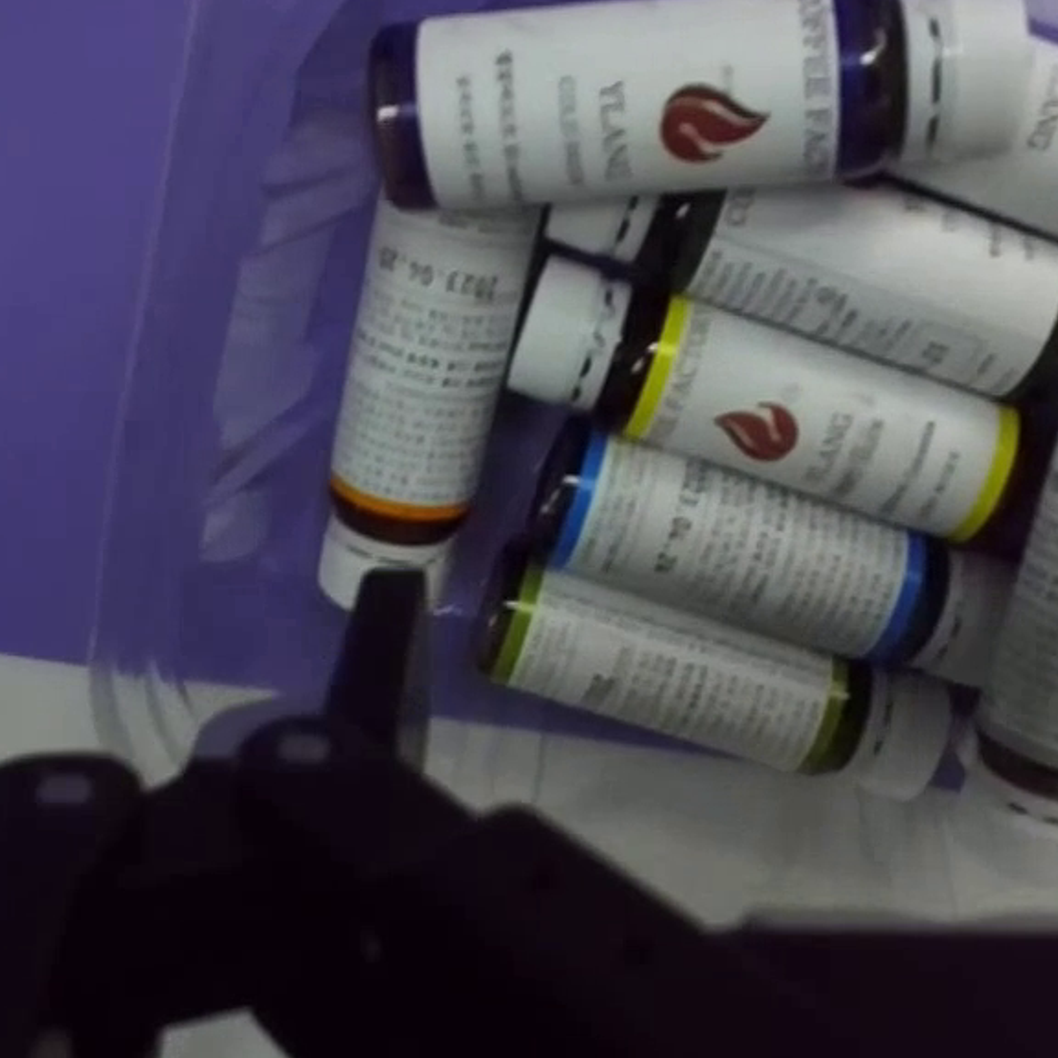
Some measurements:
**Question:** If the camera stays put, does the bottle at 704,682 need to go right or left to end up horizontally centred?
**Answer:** Left.

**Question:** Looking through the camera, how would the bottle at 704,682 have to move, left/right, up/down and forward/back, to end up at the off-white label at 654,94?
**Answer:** Left 1.3 cm / up 7.9 cm / back 5.6 cm.

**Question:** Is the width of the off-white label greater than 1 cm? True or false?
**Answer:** True.

